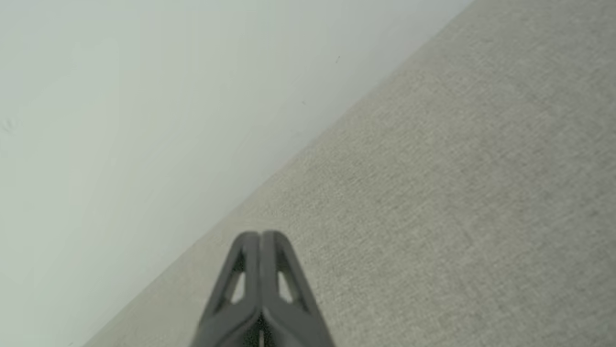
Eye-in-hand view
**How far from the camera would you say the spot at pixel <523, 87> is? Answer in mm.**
268mm.

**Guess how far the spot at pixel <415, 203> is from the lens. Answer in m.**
0.261m.

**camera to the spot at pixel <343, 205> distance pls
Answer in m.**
0.313m.

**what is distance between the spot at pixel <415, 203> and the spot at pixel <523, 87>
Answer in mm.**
87mm.

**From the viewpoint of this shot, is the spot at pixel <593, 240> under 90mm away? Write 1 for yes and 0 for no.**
0

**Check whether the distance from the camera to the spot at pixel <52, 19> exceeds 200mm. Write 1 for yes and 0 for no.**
1

